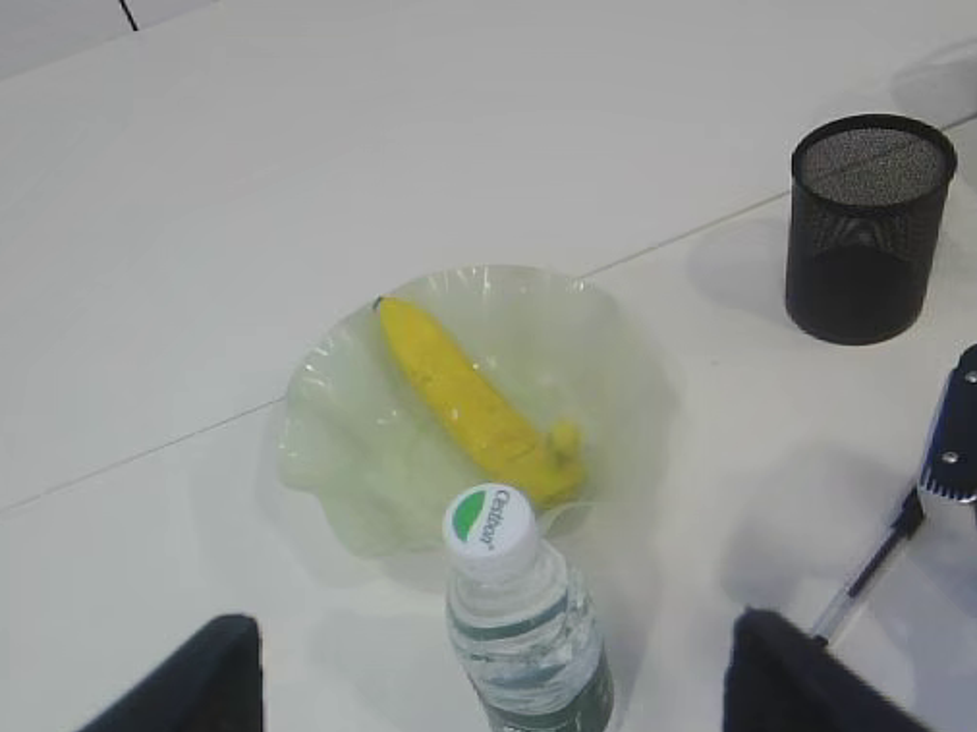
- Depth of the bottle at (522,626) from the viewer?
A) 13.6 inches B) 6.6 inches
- A)
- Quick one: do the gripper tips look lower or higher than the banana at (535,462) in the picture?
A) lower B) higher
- A)
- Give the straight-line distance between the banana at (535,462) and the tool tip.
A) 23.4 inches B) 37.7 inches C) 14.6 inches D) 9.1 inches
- C)
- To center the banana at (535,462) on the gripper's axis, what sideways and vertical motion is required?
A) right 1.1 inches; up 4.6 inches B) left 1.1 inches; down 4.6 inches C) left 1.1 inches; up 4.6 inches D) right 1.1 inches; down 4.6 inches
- D)
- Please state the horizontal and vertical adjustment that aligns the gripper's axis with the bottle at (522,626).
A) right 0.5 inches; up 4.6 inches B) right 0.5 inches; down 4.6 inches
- B)
